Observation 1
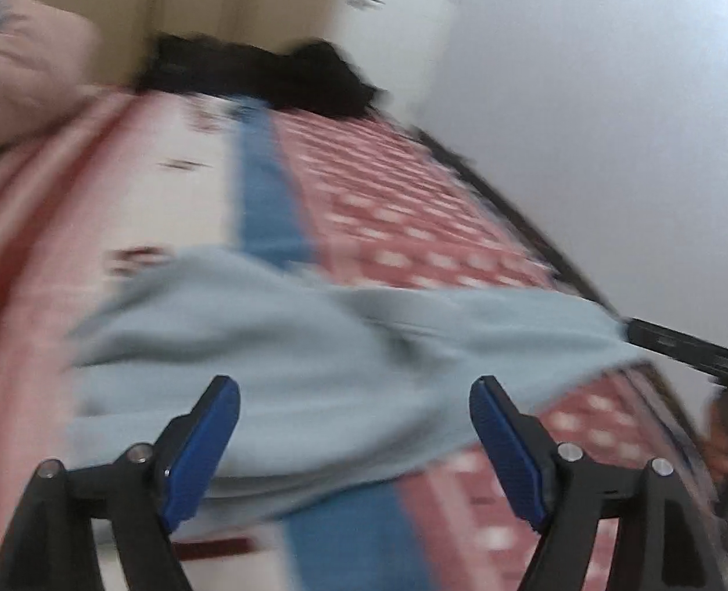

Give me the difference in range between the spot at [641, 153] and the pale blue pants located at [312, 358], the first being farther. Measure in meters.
0.894 m
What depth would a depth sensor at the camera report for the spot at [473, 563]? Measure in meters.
0.168 m
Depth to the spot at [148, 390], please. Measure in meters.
0.190 m
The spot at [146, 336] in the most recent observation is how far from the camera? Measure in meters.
0.203 m
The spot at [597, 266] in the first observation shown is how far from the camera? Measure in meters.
1.453 m
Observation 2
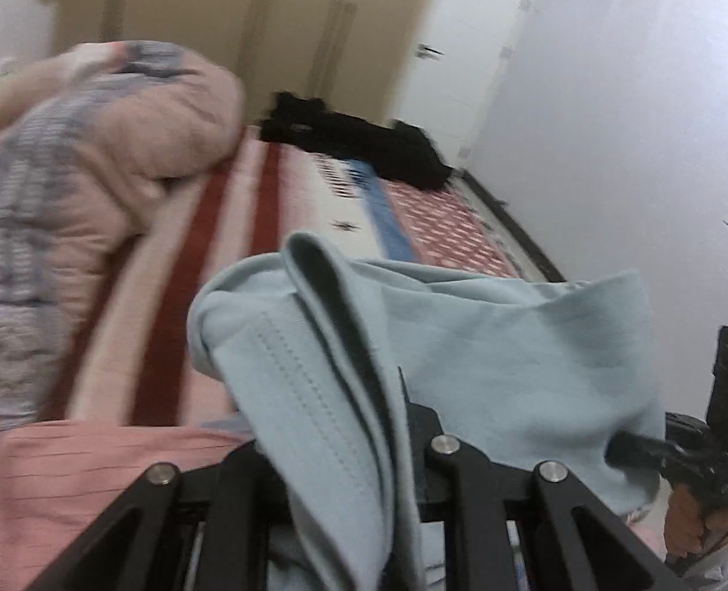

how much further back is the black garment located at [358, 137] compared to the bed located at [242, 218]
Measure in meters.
0.377 m
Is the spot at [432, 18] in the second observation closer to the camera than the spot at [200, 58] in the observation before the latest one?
no
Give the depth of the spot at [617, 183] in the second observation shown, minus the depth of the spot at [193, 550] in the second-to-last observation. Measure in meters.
1.452 m
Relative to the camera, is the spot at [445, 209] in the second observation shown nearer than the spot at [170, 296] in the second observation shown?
no
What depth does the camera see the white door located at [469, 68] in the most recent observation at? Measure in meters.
2.391 m
